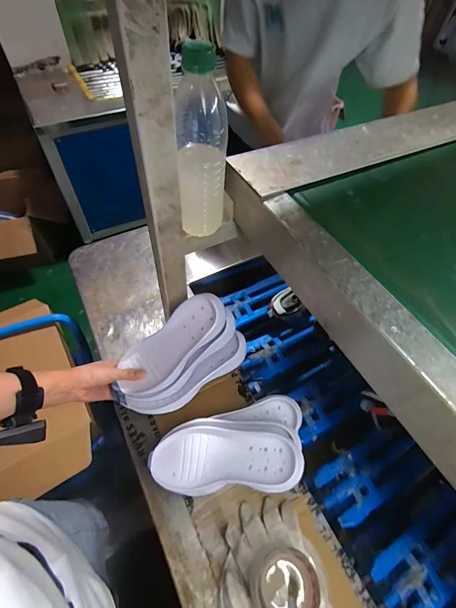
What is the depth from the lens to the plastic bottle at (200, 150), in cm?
38.7
